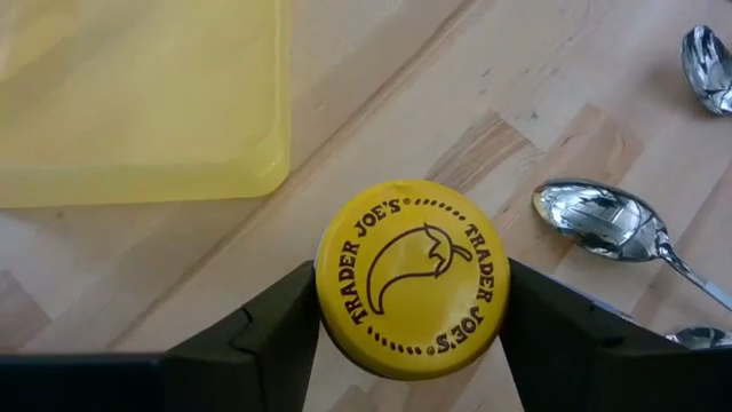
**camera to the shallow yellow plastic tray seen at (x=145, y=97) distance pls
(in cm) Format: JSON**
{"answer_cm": 21.8}

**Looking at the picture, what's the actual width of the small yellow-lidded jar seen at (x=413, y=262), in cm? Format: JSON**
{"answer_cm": 4.5}

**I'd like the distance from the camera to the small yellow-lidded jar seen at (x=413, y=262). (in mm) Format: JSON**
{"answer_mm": 86}

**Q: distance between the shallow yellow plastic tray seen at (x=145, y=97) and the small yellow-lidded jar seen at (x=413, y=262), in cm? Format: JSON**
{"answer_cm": 21.0}

